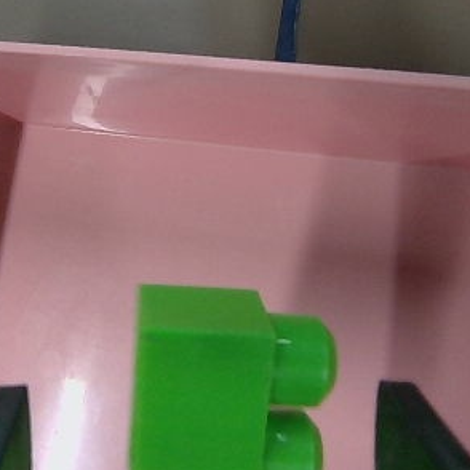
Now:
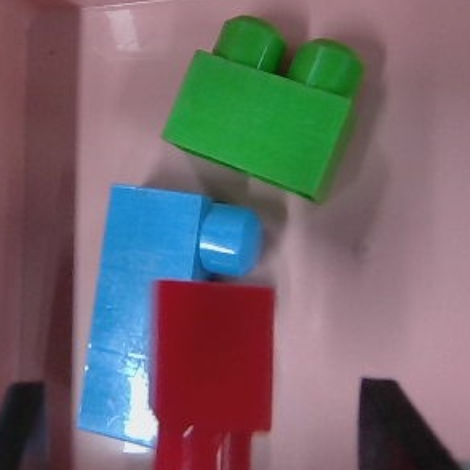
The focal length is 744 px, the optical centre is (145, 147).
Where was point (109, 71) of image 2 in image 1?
[41, 187]
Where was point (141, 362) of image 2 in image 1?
hidden
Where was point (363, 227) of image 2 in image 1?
hidden
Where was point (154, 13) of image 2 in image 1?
[90, 142]
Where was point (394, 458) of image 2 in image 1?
on the gripper
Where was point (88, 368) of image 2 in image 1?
out of view
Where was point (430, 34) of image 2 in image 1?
[324, 212]
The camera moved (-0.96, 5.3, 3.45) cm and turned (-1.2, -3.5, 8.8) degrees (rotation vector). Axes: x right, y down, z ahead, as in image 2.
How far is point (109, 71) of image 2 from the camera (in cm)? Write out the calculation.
In image 1: (41, 187)
Lens distortion: small
With the camera's turn undone = (41, 187) rotated by (1.2, 3.5, -8.8) degrees = (93, 183)
Disparity in y = 183 - 71 = 112 px
Pixels from centre = 183 - 147 = 36 px
Depth = (focal length × move down - pixels from centre × move ahead) / disparity = (744 × 5.3 - 36 × 3.45) / 112 = (3943.2 - 124.2) / 112 = 3819 / 112 = 34.1 cm
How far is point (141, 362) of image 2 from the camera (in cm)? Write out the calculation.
In image 1: hidden, so can't triangulate
Estimated depth ≈ 28.1 cm
